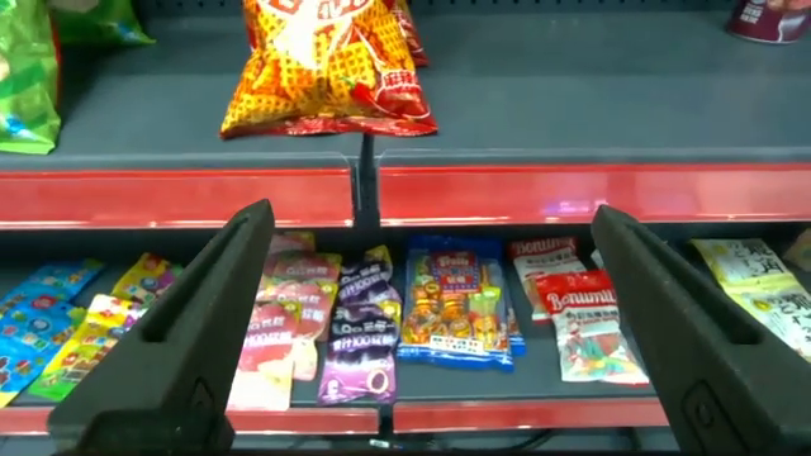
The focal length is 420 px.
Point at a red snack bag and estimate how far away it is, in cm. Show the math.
Location: (578, 298)
Endpoints: (575, 273), (605, 380)
Span in the image = √((605 - 575)² + (380 - 273)²) = 111 px
True span ≈ 13.9 cm
Depth = focal length × true span / span in the image = 420 × 13.9 / 111 = 52.6 cm
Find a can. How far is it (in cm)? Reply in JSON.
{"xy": [764, 23], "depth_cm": 35.3}
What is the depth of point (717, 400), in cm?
7.7
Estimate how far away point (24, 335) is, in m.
0.54
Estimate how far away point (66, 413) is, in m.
0.06
